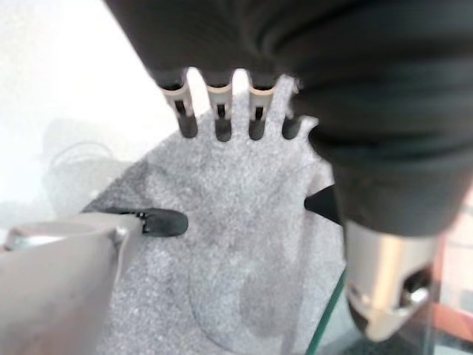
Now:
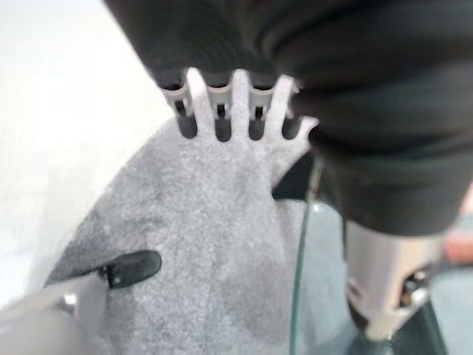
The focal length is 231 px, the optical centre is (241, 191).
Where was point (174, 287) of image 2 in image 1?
[190, 253]
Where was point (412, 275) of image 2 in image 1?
on the gripper
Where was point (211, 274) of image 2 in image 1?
[225, 255]
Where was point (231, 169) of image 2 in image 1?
[276, 164]
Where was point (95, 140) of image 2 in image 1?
hidden
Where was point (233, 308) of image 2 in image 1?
[232, 292]
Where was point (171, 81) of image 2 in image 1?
on the gripper
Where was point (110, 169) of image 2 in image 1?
[170, 126]
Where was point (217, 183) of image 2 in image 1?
[259, 173]
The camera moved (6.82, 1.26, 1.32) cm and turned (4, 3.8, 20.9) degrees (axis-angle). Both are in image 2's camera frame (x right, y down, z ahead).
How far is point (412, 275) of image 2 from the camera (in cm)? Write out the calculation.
Same point in image 1: it moves with the camera, so can't triangulate
Depth by eye: about 6.0 cm
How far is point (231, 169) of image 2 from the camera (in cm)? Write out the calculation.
Same point in image 1: (276, 164)
Lens distortion: small
Without the rotation = (276, 164) rotated by (-4, -3.8, -20.9) degrees = (252, 172)
Shift in x = 252 - 231 = 21 px
Pixels from centre = 252 - 241 = 11 px
Depth = (focal length * move right - pixels from centre * move ahead) / shift = (231 * 6.82 - 11 * 1.32) / 21 = (1575.42 - 14.52) / 21 = 1560.9 / 21 = 74.3 cm
